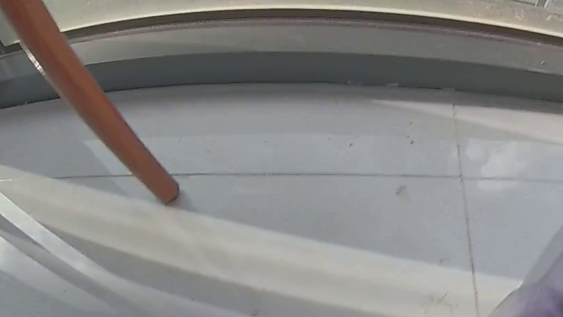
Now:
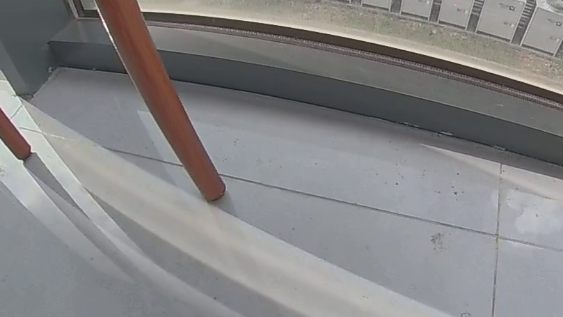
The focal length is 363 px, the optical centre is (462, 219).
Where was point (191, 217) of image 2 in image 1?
[152, 224]
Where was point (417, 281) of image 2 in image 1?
[389, 236]
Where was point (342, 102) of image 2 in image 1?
[280, 75]
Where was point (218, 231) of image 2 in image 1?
[182, 232]
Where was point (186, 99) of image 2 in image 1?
[124, 108]
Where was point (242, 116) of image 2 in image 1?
[182, 111]
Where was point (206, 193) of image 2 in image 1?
[162, 196]
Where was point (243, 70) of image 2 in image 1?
[174, 65]
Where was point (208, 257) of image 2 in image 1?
[177, 259]
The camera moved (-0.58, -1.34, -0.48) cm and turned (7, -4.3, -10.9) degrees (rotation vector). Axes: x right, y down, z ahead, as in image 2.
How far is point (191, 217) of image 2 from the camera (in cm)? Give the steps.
In image 1: (152, 224)
Lens distortion: too large to triangulate
Depth ≈ 33.0 cm
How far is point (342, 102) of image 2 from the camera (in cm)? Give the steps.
In image 1: (280, 75)
Lens distortion: too large to triangulate
Depth ≈ 44.3 cm
